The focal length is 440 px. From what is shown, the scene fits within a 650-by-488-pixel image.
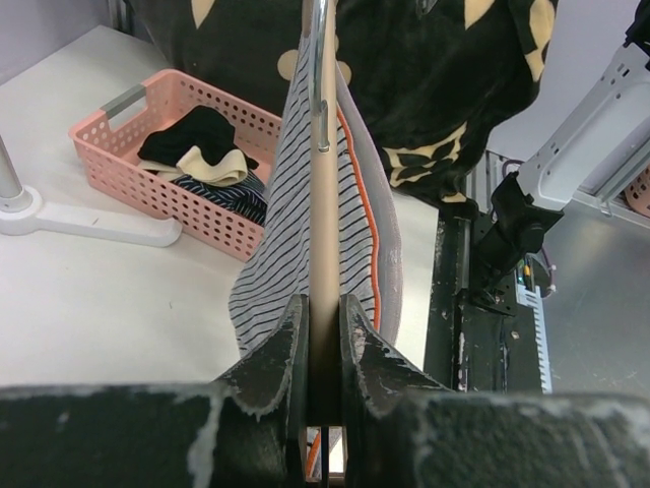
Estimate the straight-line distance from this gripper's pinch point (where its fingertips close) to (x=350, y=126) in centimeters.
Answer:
7.2

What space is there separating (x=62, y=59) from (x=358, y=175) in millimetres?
778

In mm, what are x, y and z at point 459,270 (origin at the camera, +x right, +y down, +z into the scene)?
(203, 41, 659)

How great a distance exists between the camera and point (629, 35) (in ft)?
1.431

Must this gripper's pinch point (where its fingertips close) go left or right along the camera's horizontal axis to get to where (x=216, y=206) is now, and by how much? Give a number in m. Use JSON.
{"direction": "left", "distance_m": 0.125}

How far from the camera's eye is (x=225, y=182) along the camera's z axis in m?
0.554

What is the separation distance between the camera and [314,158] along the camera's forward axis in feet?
0.528

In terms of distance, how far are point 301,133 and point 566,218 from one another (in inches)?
30.67

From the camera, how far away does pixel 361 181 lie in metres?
0.170

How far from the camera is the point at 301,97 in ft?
0.611

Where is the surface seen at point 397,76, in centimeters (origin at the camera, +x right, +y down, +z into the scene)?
(9.8, -22.6, 59.3)

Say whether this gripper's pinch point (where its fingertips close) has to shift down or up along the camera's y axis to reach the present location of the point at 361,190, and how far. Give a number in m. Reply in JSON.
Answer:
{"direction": "up", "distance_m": 0.040}

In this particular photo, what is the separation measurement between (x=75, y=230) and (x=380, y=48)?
0.446 m

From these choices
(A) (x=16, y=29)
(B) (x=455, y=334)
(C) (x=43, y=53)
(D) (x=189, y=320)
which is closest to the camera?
(D) (x=189, y=320)

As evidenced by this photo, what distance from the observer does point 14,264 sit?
0.485 m

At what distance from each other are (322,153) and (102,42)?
824mm

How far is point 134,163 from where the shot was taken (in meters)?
0.621

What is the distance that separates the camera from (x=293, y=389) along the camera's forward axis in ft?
0.244

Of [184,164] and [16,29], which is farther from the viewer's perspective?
[16,29]

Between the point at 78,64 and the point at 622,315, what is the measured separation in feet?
3.201

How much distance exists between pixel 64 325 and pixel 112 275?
0.247 feet

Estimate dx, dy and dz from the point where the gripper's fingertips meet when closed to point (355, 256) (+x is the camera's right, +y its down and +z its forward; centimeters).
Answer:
(1.2, -1.4, 2.0)

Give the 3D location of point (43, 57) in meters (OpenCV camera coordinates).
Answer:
(-0.464, -0.307, 0.723)

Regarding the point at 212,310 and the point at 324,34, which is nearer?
the point at 324,34

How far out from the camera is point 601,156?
0.494 meters

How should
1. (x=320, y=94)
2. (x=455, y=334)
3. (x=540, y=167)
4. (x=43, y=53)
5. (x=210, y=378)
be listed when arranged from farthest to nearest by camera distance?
(x=43, y=53) → (x=455, y=334) → (x=540, y=167) → (x=210, y=378) → (x=320, y=94)

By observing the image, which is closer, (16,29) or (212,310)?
(212,310)
